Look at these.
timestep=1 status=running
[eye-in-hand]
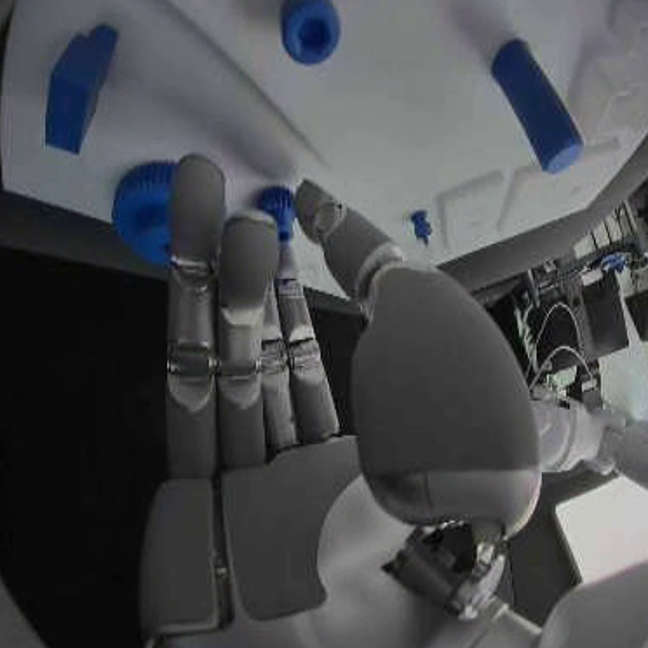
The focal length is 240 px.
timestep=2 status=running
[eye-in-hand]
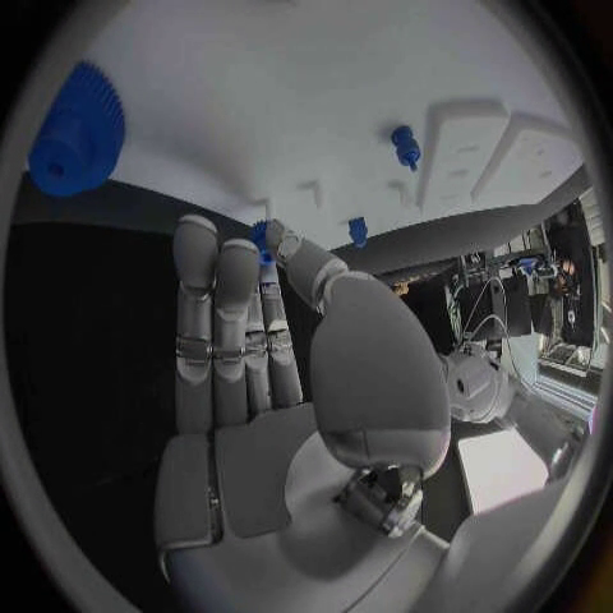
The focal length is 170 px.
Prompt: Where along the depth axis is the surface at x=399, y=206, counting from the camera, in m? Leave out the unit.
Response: 0.154

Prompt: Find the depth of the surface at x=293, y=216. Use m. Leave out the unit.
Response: 0.156

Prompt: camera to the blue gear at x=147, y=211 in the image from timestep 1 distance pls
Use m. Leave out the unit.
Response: 0.087

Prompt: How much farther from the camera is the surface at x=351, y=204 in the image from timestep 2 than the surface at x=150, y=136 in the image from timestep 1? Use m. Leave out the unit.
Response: 0.081

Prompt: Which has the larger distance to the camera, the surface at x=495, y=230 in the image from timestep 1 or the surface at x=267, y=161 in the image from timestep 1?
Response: surface at x=495, y=230 in the image from timestep 1

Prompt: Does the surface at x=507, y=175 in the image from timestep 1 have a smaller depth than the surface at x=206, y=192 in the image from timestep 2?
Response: no

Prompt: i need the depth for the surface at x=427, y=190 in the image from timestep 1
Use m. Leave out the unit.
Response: 0.138

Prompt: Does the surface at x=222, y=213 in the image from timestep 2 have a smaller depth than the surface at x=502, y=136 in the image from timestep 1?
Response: no

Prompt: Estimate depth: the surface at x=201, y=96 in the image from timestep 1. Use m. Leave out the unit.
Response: 0.062

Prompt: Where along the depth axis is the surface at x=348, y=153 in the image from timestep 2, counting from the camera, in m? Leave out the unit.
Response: 0.090

